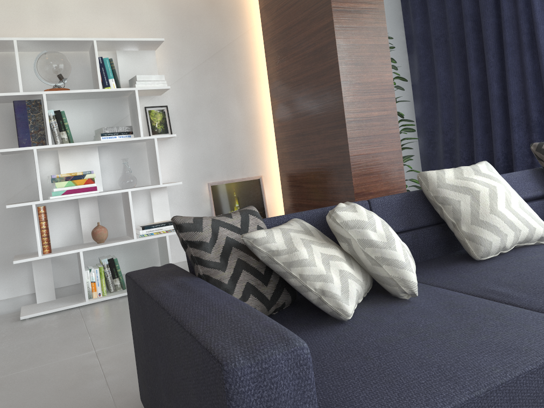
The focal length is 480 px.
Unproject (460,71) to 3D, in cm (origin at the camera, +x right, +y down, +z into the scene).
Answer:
(170, -119, 420)

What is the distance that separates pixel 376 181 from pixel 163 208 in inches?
65.2

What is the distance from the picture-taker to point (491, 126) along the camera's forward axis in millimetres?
4081

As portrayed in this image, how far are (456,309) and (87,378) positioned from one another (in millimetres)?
1541

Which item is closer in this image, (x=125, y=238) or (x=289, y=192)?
(x=125, y=238)

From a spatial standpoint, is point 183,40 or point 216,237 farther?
point 183,40

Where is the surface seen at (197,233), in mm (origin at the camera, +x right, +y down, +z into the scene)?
(-232, 91, 1496)

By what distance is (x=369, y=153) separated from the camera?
3.24m

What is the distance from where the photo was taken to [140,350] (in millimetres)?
1615

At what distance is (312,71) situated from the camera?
339cm

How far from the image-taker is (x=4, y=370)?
231 cm

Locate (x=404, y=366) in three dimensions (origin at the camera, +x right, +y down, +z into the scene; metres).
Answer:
(0.31, 0.38, 1.14)

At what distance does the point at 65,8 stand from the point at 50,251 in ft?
5.82

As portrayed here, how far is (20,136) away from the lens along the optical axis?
3.11 meters

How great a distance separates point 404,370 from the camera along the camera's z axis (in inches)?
44.4

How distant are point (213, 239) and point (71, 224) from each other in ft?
7.72

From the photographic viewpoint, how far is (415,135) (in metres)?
4.79

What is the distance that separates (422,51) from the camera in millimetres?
4526

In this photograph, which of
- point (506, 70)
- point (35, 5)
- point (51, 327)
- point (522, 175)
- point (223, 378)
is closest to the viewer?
point (223, 378)

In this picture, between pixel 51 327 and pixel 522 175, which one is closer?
pixel 522 175

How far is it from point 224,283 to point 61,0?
2.95 metres

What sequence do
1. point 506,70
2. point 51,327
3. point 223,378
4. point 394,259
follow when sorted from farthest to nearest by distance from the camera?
point 506,70 → point 51,327 → point 394,259 → point 223,378

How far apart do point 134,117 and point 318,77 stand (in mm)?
1395
